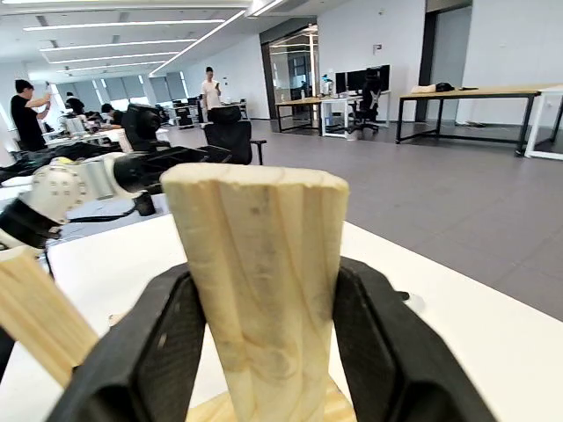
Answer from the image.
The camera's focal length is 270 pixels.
Query: At what distance from the camera does the point at (x=77, y=178) appear?
[A] 169 mm [B] 348 mm
Result: B
Query: If I drew a straight line from the point at (x=393, y=256) to the point at (x=152, y=309), how long would it be?
[A] 345 mm [B] 1024 mm [C] 496 mm [D] 713 mm
Result: C
Query: Range to the point at (x=239, y=200)?
[A] 96 mm [B] 66 mm [C] 46 mm [D] 138 mm
Result: B
Query: Looking at this photo, what's the depth of the point at (x=393, y=256)?
[A] 239 mm [B] 495 mm [C] 115 mm [D] 56 mm
Result: B
Query: Depth to the point at (x=164, y=374), please.
[A] 121 mm [B] 62 mm
Result: B
